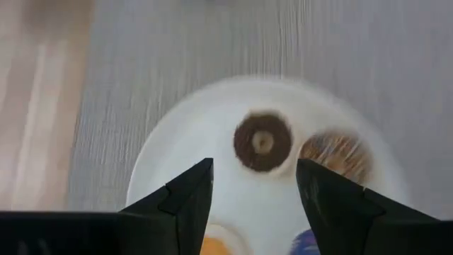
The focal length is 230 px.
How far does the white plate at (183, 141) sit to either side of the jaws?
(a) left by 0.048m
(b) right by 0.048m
(a)
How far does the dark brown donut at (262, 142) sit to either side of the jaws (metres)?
Right by 0.015m.
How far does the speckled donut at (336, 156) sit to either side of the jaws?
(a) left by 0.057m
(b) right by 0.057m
(b)
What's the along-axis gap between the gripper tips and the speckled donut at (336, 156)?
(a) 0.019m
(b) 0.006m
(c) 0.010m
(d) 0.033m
(d)
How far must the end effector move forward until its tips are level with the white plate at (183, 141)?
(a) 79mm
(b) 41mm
(a)
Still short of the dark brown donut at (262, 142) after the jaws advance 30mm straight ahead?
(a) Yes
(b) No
(a)
